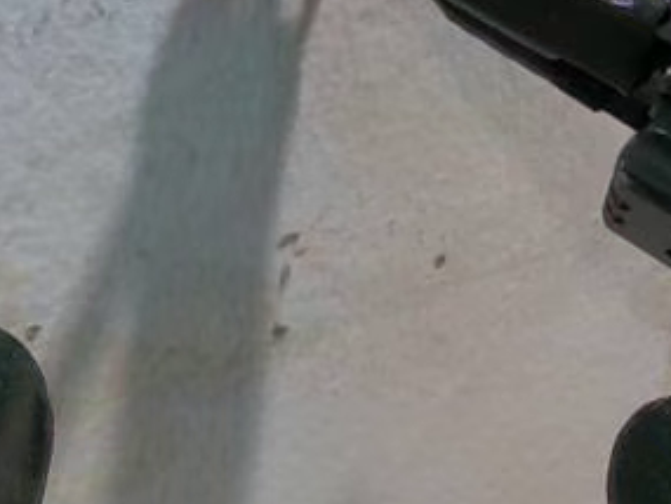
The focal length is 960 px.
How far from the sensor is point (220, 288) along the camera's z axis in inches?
9.48

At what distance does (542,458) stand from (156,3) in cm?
22.6

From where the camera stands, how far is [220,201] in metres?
0.23

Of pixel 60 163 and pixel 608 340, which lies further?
pixel 608 340

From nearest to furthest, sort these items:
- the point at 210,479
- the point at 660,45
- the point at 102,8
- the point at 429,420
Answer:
1. the point at 660,45
2. the point at 102,8
3. the point at 210,479
4. the point at 429,420

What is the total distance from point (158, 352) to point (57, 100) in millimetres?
69

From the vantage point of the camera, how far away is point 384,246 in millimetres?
268

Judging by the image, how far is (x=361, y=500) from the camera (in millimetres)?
305

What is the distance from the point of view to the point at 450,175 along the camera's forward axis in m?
0.27

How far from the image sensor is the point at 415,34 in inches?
9.67

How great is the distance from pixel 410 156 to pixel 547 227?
0.211ft

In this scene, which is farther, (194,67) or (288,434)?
(288,434)

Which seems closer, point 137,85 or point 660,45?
point 660,45

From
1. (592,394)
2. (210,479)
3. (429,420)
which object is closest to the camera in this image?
(210,479)

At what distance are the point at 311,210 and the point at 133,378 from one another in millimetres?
62

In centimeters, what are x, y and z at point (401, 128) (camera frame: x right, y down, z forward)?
(1.7, -3.1, 25.5)

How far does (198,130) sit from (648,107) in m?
0.10

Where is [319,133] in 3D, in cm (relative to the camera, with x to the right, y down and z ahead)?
(-0.4, -2.9, 24.0)

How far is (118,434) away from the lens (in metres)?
0.24

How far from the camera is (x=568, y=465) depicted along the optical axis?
0.36m

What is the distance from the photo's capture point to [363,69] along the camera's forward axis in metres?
0.24

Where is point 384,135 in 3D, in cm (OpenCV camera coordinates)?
(1.2, -2.9, 25.3)
